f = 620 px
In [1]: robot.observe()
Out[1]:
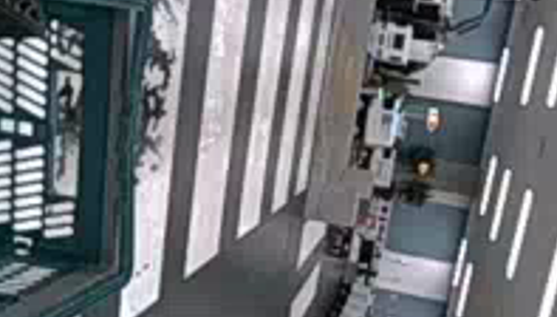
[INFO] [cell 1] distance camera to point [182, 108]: 2.9 meters
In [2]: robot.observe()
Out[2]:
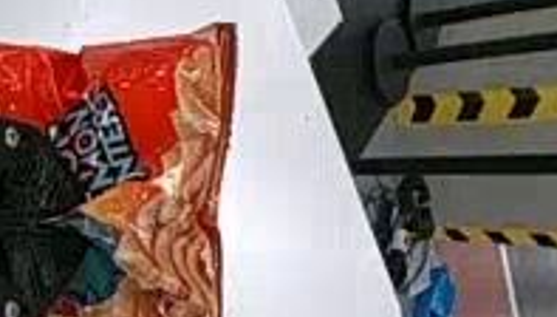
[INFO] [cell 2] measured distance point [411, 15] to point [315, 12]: 0.7 meters
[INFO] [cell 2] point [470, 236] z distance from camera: 2.7 meters
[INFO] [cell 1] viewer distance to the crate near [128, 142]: 0.4 meters
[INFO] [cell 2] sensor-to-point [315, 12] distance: 2.0 meters
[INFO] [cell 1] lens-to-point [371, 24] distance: 8.2 meters
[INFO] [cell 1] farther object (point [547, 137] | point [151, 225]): point [547, 137]
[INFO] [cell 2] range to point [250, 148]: 0.5 meters
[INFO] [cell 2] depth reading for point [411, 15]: 2.6 meters
